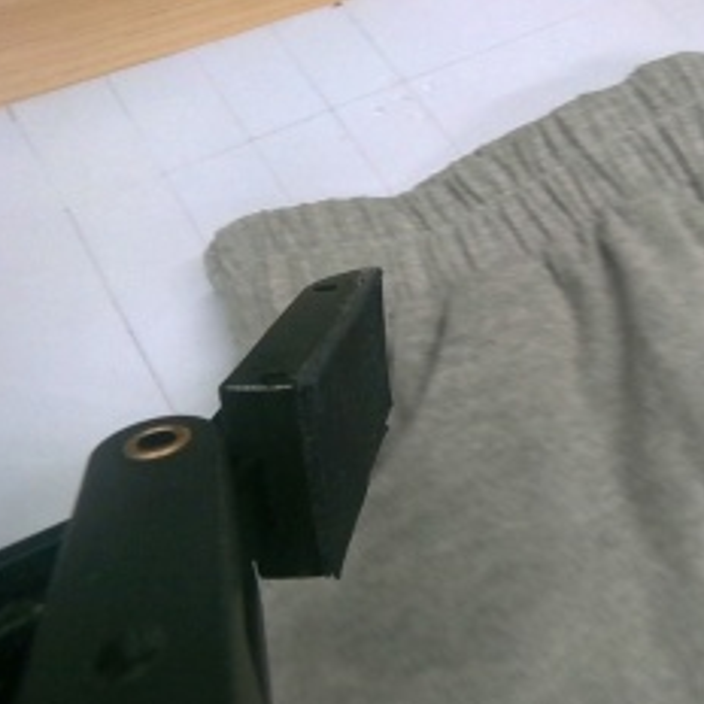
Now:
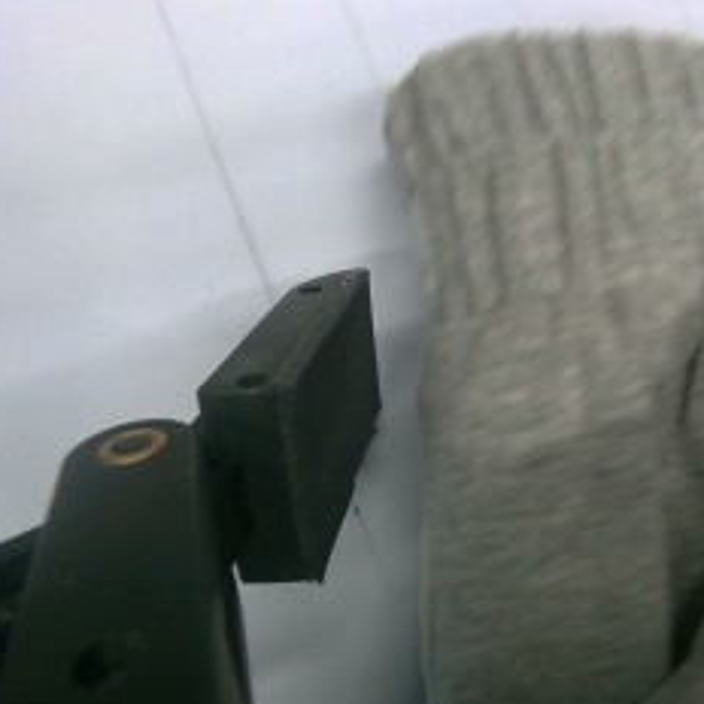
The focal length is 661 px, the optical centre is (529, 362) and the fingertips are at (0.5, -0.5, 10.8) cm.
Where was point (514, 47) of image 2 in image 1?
[265, 217]
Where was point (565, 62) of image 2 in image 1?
[292, 219]
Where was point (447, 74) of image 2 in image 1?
[229, 234]
